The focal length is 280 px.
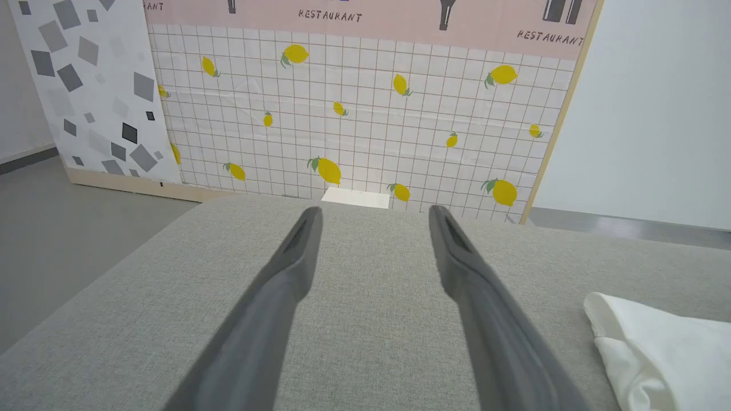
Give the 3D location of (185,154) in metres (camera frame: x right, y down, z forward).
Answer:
(-0.661, -0.150, 1.035)

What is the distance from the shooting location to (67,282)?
0.765m

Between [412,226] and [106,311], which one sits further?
[412,226]

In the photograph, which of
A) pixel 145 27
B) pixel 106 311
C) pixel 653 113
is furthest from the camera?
pixel 653 113

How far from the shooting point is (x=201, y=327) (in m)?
0.242

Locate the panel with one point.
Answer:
[366,113]

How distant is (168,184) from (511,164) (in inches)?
50.04

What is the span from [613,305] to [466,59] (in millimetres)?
718

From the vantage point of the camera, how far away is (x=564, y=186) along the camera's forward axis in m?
1.079

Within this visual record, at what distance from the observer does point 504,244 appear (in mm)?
384

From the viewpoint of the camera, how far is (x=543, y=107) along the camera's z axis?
80.3 centimetres

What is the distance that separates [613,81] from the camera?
0.902 metres

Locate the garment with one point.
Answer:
[662,349]

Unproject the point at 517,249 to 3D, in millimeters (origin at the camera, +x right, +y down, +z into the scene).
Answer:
(208, 73, 376)

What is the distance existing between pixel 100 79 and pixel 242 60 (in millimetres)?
542

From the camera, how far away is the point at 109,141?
105.0cm

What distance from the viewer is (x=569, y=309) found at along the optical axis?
28.1 centimetres

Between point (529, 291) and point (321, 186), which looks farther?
point (321, 186)

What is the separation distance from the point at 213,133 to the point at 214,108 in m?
0.090

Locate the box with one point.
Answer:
(355, 196)
